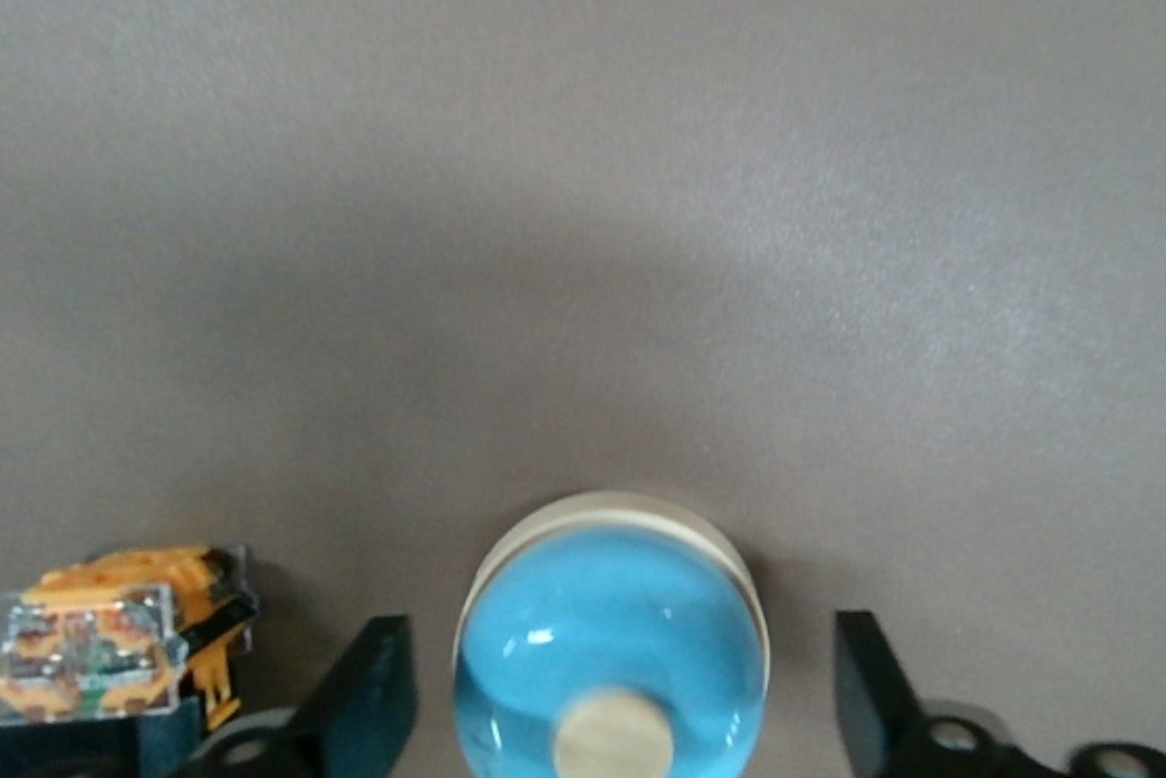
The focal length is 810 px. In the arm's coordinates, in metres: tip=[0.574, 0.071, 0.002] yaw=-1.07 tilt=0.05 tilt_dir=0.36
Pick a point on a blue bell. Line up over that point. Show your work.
Blue bell: at (611, 684)
Where the gripper would land: (622, 636)
Error right in the image ~ -0.001 m
Error up in the image ~ 0.003 m
Image right, in the arm's axes = (cos(yaw), sin(yaw)) = (cos(-1.07), sin(-1.07)) = (0.480, -0.877)
Image up, in the arm's axes = (-sin(yaw), cos(yaw)) = (0.877, 0.480)
Move = error right * image right + error up * image up = -0.001 * (0.480, -0.877) + 0.003 * (0.877, 0.480) = (0.002, 0.002) m
Goal = tip + move = (0.574, 0.071) + (0.002, 0.002) = (0.576, 0.073) m
Distance to move = sqrt(0.002**2 + 0.002**2) = 0.003 m
Already lined up (within 0.02 m)? 0.003 < 0.02, so yes
